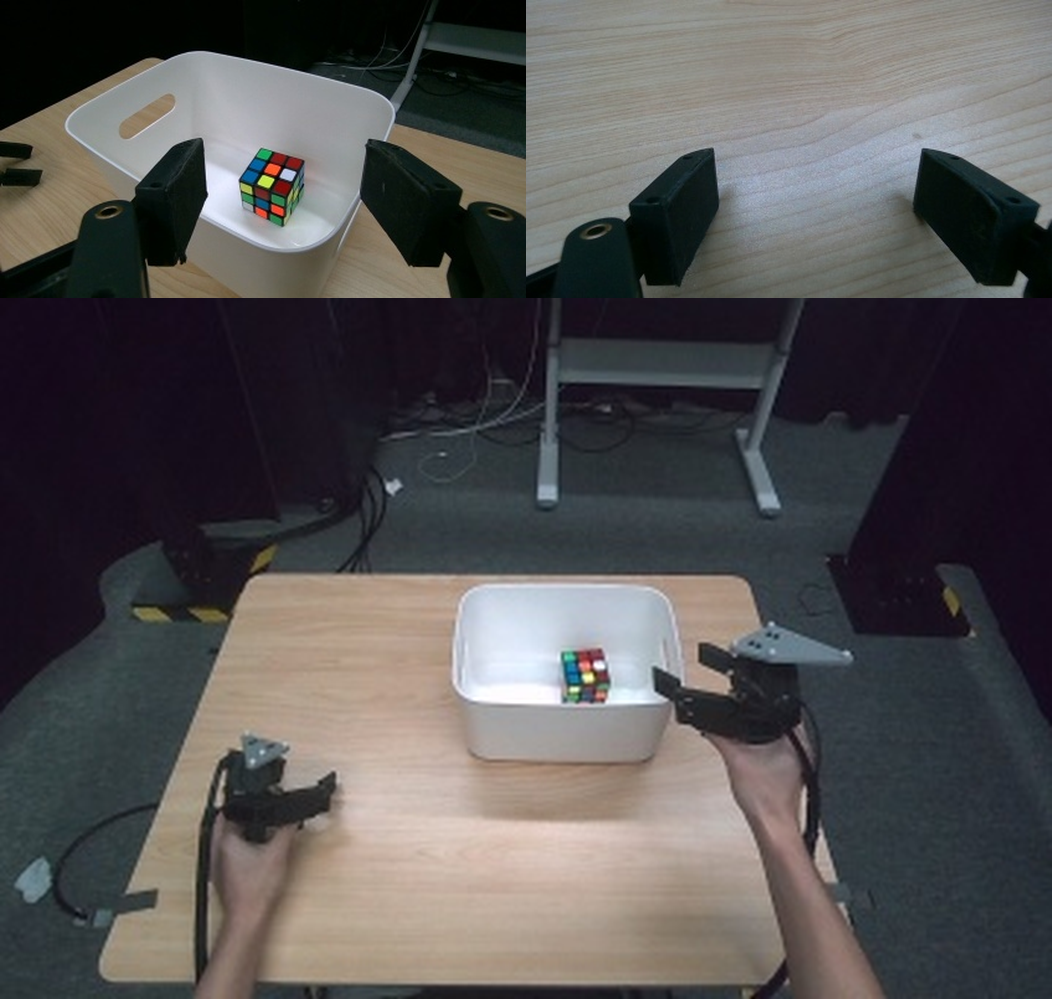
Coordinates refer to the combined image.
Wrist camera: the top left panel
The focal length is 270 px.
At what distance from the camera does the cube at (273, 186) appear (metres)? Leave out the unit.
0.28
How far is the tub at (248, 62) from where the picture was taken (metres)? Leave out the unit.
0.31
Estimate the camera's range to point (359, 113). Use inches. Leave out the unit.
10
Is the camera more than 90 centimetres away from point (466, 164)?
No
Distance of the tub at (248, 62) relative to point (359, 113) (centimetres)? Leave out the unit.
13
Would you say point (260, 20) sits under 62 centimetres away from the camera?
No
